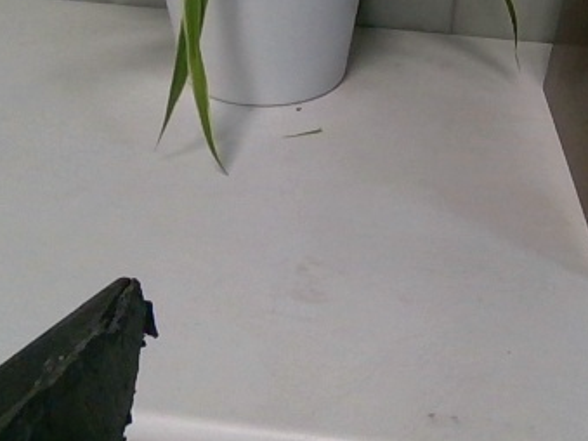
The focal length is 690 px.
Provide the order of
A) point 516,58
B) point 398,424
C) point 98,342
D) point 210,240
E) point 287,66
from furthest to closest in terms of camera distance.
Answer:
1. point 516,58
2. point 287,66
3. point 210,240
4. point 398,424
5. point 98,342

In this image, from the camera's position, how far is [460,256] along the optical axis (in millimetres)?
430

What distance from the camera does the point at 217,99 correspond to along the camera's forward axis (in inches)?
23.28

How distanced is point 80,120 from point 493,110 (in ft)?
1.133

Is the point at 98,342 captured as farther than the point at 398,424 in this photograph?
No

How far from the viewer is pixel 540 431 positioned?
1.060 feet

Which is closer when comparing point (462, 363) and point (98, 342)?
point (98, 342)

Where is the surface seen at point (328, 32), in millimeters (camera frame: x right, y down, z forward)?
(29, -155, 562)

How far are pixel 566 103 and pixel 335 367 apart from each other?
0.310 meters

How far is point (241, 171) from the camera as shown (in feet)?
1.672

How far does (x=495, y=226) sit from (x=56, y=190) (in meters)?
0.303

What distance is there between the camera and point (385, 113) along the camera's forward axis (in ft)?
1.904

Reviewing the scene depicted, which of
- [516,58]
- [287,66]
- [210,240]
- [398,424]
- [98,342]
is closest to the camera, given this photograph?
[98,342]

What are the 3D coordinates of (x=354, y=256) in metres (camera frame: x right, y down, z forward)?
(0.038, 0.022, 0.432)

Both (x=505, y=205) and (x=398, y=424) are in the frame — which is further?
(x=505, y=205)

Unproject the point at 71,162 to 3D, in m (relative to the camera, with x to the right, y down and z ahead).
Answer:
(-0.162, -0.043, 0.525)

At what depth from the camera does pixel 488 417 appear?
331 mm

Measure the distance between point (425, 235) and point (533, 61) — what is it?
0.308 meters

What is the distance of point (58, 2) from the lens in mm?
800

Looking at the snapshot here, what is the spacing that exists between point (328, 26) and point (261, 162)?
0.131 m

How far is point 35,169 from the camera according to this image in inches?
20.39

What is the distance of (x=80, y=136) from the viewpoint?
555 mm

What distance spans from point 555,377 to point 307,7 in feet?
1.072
